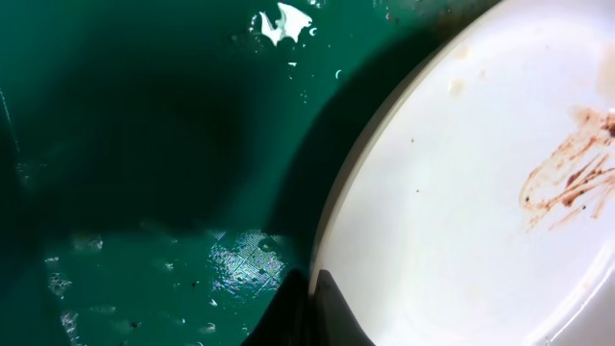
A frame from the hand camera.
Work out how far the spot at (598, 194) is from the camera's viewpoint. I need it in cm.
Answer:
13.0 cm
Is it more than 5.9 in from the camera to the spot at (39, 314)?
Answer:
nope
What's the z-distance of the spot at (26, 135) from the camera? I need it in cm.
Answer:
8.4 cm
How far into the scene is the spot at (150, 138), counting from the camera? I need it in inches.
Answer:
3.6 in
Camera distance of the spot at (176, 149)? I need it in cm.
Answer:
9.5 cm
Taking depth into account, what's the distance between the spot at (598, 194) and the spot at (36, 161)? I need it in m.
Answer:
0.203 m
